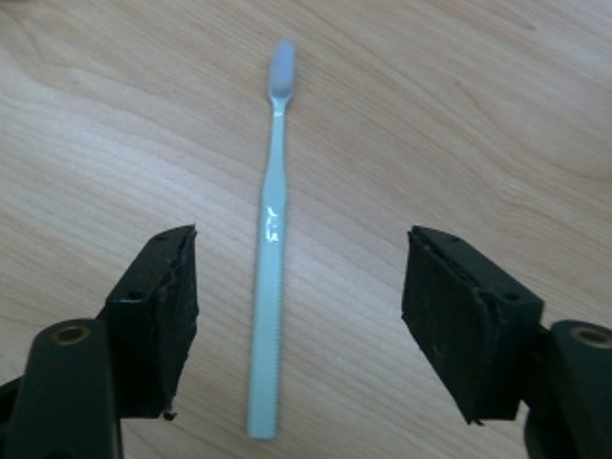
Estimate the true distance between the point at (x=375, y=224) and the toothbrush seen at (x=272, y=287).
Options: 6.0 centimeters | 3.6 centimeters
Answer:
6.0 centimeters
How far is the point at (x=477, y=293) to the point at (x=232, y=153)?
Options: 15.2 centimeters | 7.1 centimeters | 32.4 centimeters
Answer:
15.2 centimeters
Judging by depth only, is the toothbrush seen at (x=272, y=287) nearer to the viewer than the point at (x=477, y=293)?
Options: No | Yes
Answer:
No
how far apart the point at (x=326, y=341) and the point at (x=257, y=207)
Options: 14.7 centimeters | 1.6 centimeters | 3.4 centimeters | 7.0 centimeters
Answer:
7.0 centimeters
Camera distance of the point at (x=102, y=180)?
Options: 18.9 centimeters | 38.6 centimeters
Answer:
18.9 centimeters
